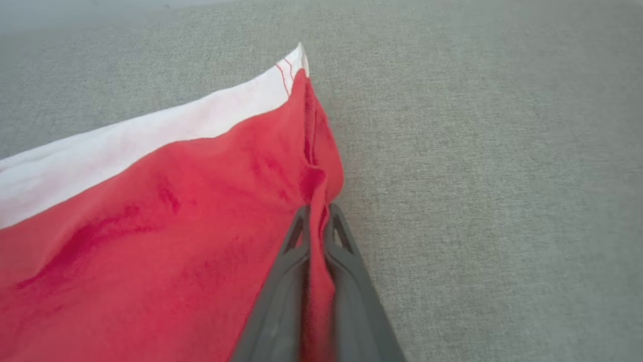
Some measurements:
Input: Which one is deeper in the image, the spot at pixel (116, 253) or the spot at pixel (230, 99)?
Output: the spot at pixel (230, 99)
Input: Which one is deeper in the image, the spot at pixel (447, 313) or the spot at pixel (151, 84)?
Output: the spot at pixel (151, 84)
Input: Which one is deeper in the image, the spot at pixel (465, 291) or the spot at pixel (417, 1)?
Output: the spot at pixel (417, 1)
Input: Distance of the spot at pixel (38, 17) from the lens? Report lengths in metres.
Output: 0.346 meters
